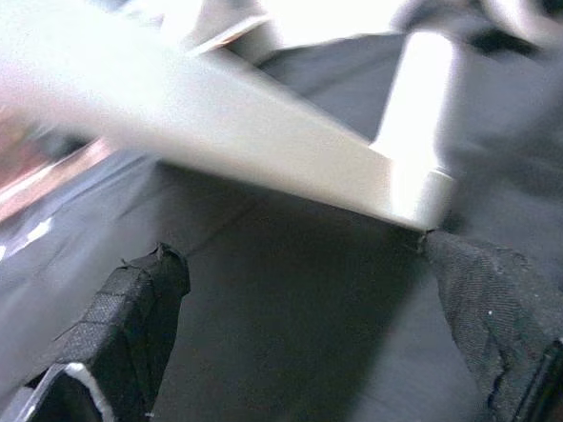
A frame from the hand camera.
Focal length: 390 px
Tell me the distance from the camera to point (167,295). 8.9 centimeters.
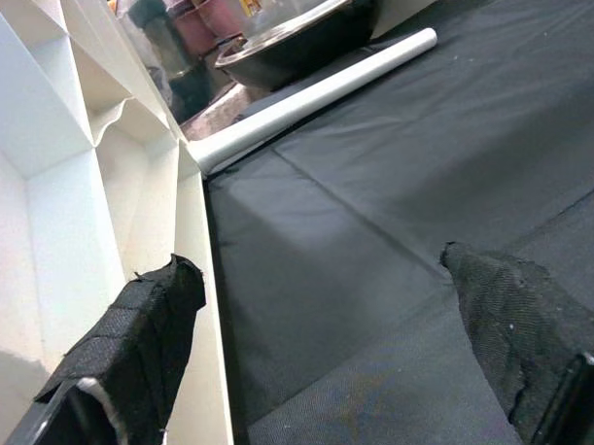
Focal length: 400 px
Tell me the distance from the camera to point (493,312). 8.1 centimeters.
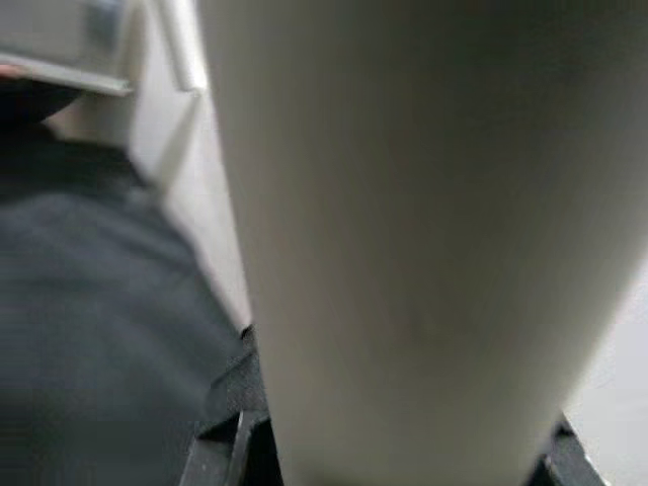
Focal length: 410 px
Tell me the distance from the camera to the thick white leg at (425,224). 5.6 centimeters.
